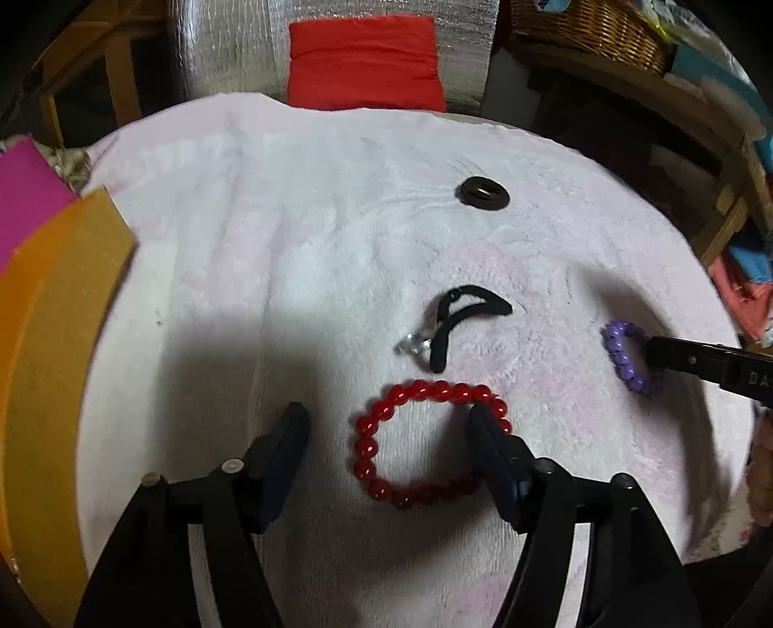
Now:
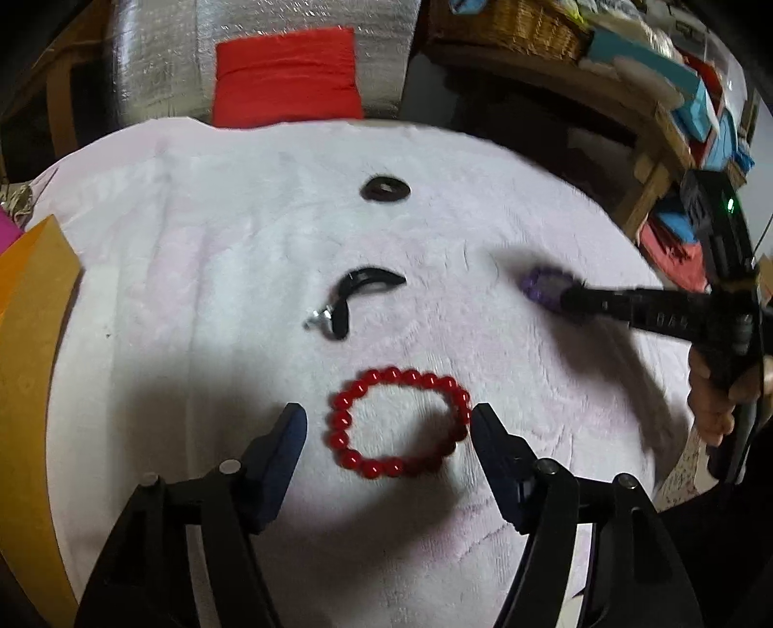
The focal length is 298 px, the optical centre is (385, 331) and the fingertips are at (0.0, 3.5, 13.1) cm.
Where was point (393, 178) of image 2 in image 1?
[490, 181]
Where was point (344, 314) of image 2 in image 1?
[443, 343]
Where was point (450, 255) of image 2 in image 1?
[553, 280]
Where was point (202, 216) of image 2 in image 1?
[276, 199]
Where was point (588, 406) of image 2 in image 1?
[662, 469]
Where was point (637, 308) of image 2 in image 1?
[731, 364]
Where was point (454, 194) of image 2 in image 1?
[551, 207]
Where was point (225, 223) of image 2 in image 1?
[303, 211]
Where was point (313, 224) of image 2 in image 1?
[406, 224]
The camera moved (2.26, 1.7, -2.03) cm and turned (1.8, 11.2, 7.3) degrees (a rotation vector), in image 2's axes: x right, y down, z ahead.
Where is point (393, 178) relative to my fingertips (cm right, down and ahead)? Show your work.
Same point in image 1: (490, 181)
Lens distortion: too large to triangulate
Estimated depth ~ 26.2 cm
Right of the camera ~ 0.8 cm
Down from the camera ~ -14.8 cm
From the fingertips = (right, down, depth) - fingertips = (0.8, -14.8, 26.2) - (0.0, 3.5, 13.1) = (0.8, -18.3, 13.1) cm
Between the fingers? no
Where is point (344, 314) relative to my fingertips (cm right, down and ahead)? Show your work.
Same point in image 1: (443, 343)
Lens distortion: small
With the camera's turn undone = (443, 343) rotated by (-1.8, -11.2, -7.3) degrees = (386, 348)
Disparity in x = 386 - 344 = 42 px
Pixels from centre = 386 - 385 = 1 px
Depth = (focal length * move right - pixels from centre * move ahead) / disparity = (298 * 2.26 - 1 * (-2.03)) / 42 = (673.48 - (-2.03)) / 42 = 675.51 / 42 = 16.1 cm
Right of the camera = (x - centre x) * depth / focal length = (344 - 385) * 16.1 / 298 = -2.2 cm
Down from the camera = (y - centre y) * depth / focal length = (314 - 331) * 16.1 / 298 = -0.9 cm
From the fingertips = (right, down, depth) - fingertips = (-2.2, -0.9, 16.1) - (0.0, 3.5, 13.1) = (-2.2, -4.4, 3.0) cm
Between the fingers? no
